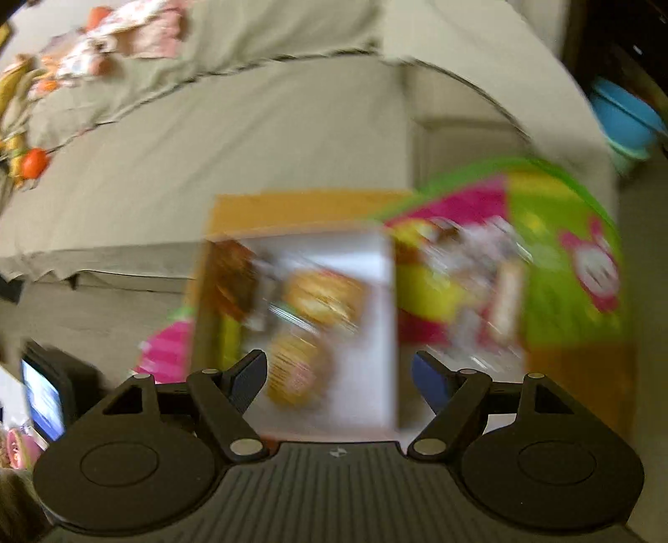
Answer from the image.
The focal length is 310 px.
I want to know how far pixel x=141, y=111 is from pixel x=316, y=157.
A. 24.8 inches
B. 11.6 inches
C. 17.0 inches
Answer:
A. 24.8 inches
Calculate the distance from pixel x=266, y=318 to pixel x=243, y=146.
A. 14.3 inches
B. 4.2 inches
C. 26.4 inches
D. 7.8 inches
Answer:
A. 14.3 inches
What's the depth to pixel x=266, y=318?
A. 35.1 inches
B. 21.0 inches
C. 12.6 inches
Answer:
C. 12.6 inches
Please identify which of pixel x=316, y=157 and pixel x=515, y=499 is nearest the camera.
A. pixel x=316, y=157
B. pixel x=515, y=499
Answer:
B. pixel x=515, y=499
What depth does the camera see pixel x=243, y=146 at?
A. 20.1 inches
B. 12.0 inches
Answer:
A. 20.1 inches
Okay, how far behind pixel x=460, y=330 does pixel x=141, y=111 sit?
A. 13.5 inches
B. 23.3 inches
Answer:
A. 13.5 inches
